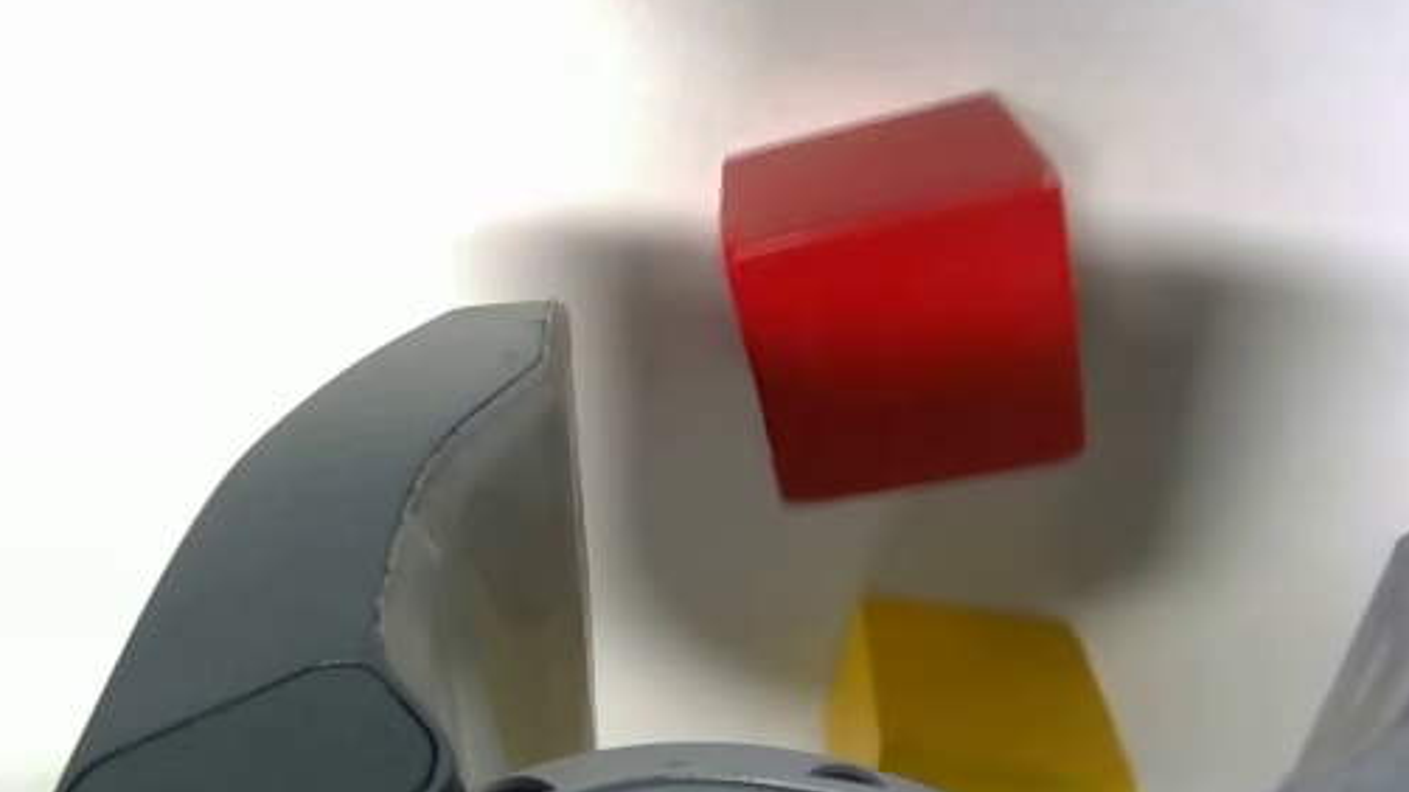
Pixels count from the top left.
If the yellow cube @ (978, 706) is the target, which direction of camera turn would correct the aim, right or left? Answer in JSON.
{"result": "right"}
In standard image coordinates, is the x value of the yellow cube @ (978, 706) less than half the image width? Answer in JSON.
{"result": "no"}
